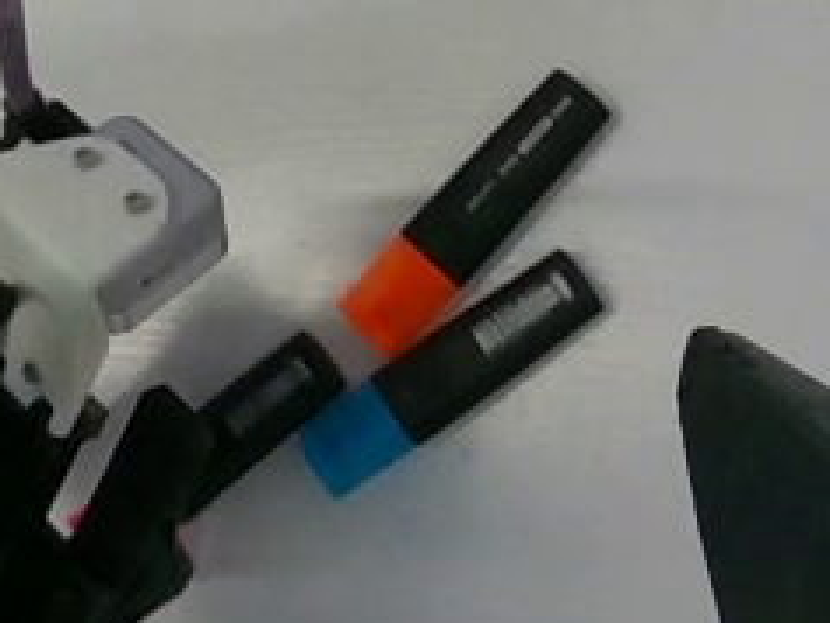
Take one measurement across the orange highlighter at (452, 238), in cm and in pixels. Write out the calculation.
Real size ≈ 10.3 cm
Opposite edges: (366, 335), (586, 90)
Apparent size = sqrt((586 - 366)^2 + (335 - 90)^2) = 329 px
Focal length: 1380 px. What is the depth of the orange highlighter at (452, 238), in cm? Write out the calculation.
Distance from the camera = focal length * real size / apparent size = 1380 * 10.3 / 329 = 43.2 cm
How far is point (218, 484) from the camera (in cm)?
44.9
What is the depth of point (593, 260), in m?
0.428
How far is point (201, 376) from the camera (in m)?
0.469
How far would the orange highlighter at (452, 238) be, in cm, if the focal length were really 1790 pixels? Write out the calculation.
Distance from the camera = focal length * real size / apparent size = 1790 * 10.3 / 329 = 56.0 cm
